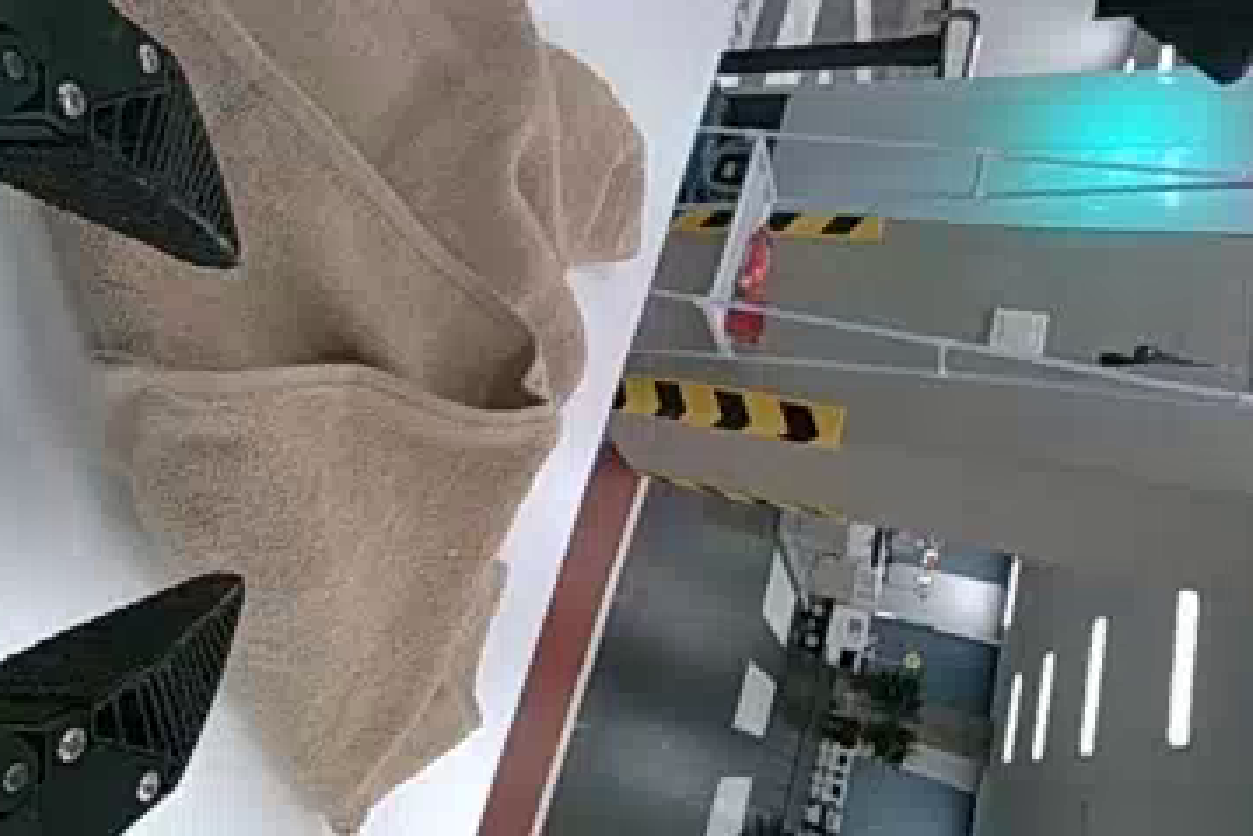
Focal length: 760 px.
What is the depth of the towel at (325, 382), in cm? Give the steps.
Physical size ≈ 19.1 cm
Endpoints: (82, 303), (548, 454)
Size in the image = √((548 − 82)² + (454 − 303)²) = 490 px
Distance = focal length × physical size ÷ size in the image = 760 × 19.1 ÷ 490 = 29.6 cm
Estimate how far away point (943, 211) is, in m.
2.166
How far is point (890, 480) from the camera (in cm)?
218.7
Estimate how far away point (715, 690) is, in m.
5.274
